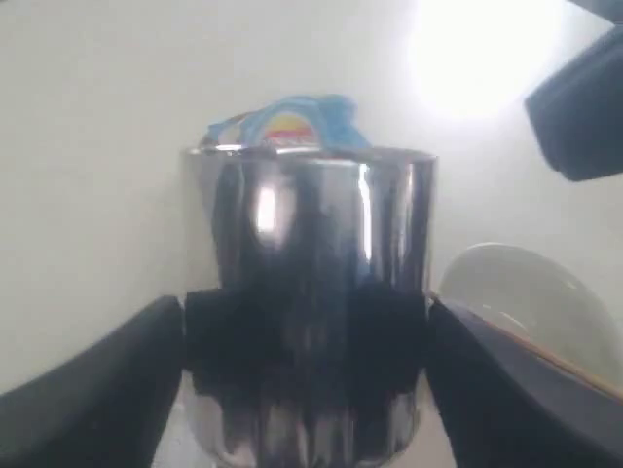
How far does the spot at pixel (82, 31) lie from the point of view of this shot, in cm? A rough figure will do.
The camera is 49 centimeters from the spot at pixel (82, 31).
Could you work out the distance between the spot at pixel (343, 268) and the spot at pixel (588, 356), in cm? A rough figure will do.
Best guess: 31 centimeters.
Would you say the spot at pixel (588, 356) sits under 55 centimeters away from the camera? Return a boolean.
true
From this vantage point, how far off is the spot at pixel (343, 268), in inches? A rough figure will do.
Roughly 4 inches from the viewpoint.
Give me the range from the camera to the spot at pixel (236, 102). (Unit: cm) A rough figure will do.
The camera is 46 centimeters from the spot at pixel (236, 102).
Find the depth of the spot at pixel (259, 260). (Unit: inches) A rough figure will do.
I'd estimate 4 inches.
